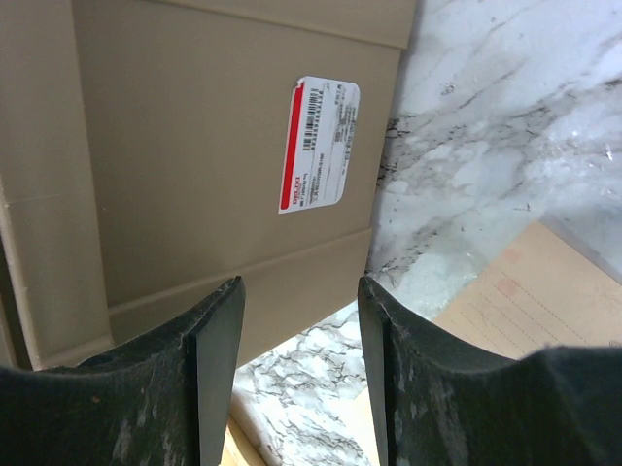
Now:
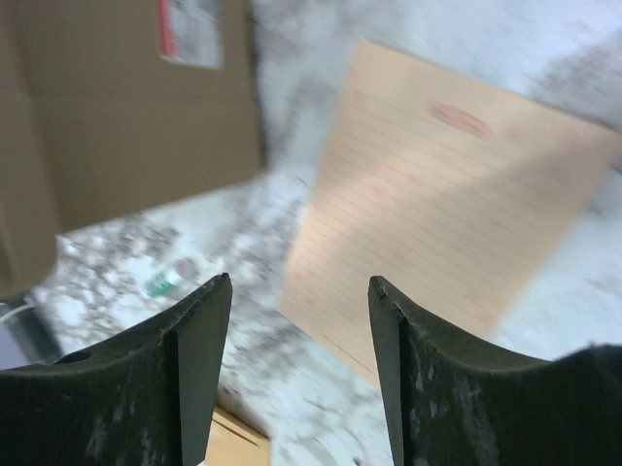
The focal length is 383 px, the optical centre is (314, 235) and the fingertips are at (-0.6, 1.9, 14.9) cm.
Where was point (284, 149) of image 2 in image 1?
[391, 276]
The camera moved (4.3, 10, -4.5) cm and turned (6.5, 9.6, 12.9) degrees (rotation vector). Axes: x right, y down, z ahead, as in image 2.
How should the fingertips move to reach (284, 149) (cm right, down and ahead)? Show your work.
In image 1: (391, 276)
Lens distortion: small
With the camera's turn undone = (391, 276) rotated by (-6.5, -9.6, -12.9) degrees = (339, 308)
Disparity in y = 308 - 149 = 159 px
Pixels from centre = 308 - 235 = 73 px
Depth = (focal length · move down - pixels from centre · move ahead) / disparity = (383 · 10 - 73 · (-4.5)) / 159 = (3830 - (-328.5)) / 159 = 4158.5 / 159 = 26.2 cm
Right of the camera = (x - centre x) · depth / focal length = (284 - 314) · 26.2 / 383 = -2.1 cm
Down from the camera = (y - centre y) · depth / focal length = (149 - 235) · 26.2 / 383 = -5.9 cm
Offset = (right, down, depth) - fingertips = (-2.1, -5.9, 26.2) - (-0.6, 1.9, 14.9) = (-1.5, -7.8, 11.3) cm
Would the fingertips close on that exact spot? no
